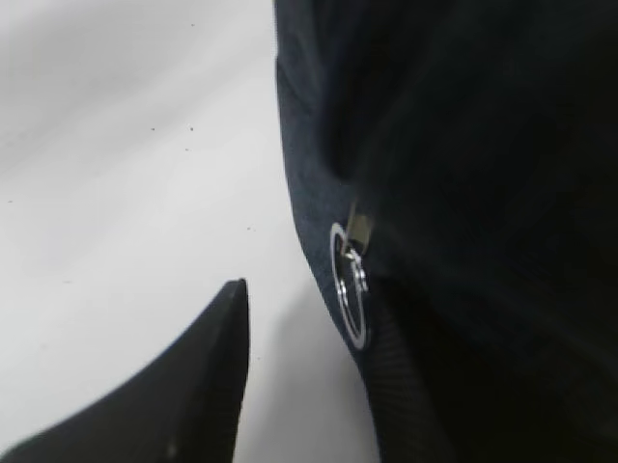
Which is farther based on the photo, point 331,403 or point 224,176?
point 224,176

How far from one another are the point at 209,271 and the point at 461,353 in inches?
5.00

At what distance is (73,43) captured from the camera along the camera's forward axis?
0.29m

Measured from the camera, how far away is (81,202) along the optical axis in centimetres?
21.9

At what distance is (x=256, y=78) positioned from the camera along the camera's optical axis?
0.26m

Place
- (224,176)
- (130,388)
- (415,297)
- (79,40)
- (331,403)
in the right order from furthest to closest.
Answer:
(79,40)
(224,176)
(331,403)
(415,297)
(130,388)

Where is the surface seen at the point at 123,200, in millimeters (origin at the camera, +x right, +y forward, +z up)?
(-86, 218, 6)

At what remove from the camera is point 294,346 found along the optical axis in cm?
17.0

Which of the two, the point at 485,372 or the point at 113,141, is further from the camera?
the point at 113,141

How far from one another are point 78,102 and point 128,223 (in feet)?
0.31

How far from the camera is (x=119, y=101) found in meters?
0.26

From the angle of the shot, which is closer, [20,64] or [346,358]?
[346,358]

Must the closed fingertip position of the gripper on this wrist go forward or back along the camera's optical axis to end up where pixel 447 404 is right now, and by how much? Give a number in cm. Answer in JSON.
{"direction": "back", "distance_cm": 5.2}

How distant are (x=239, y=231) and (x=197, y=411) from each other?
134mm

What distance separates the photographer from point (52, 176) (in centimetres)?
23.1

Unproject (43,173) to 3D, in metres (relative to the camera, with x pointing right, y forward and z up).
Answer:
(-0.130, 0.232, 0.020)

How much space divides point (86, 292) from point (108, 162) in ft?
0.23

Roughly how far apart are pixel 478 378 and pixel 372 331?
0.04 meters

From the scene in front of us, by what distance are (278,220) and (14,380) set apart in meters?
0.11

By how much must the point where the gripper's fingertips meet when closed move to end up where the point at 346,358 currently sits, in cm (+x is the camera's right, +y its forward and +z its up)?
(1.3, 4.6, -2.6)

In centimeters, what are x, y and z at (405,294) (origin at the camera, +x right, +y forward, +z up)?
(2.1, 10.7, -1.8)

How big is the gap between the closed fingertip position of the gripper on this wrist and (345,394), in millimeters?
54

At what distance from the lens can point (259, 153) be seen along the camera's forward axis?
228 millimetres

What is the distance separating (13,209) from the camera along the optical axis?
0.22 meters

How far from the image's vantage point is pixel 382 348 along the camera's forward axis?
0.10m

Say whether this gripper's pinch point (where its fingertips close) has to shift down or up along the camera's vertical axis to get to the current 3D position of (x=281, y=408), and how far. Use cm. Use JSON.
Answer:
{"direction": "down", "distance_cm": 3.9}

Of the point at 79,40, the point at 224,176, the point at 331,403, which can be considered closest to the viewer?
the point at 331,403
